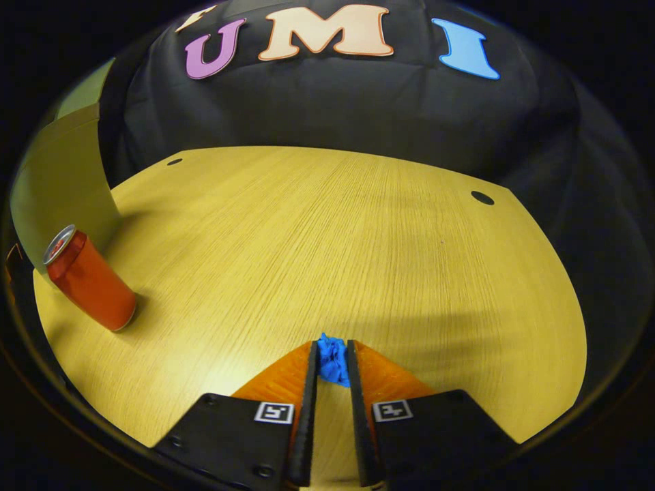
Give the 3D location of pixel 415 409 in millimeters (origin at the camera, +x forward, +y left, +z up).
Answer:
(57, -34, -69)

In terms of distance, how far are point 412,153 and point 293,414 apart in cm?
60.2

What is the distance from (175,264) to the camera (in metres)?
0.208

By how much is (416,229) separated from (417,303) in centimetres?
12.7

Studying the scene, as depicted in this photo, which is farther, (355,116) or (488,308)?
(355,116)

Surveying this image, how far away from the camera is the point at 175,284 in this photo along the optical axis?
0.186 m

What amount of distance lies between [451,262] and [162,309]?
30.8 cm

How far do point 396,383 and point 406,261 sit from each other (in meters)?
0.159

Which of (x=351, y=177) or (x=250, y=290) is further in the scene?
(x=351, y=177)

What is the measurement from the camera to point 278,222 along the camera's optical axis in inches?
10.68

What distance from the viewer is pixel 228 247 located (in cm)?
23.3

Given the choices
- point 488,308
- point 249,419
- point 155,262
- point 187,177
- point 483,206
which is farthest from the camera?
point 187,177

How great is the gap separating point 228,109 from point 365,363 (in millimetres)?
774

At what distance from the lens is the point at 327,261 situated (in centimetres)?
22.0

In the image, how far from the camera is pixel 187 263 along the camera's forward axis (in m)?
0.210

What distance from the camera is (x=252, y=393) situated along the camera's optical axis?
76mm

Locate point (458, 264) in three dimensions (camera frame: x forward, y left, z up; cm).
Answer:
(22.3, -14.9, -2.0)

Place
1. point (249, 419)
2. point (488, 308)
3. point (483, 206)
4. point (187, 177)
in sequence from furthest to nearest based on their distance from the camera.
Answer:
point (187, 177), point (483, 206), point (488, 308), point (249, 419)

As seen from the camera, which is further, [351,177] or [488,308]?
[351,177]

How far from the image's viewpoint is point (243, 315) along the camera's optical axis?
0.166 metres

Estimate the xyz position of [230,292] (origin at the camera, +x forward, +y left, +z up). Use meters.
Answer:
(0.184, 0.087, -0.046)

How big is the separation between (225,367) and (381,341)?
121 millimetres

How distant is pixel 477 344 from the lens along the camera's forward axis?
14.4cm
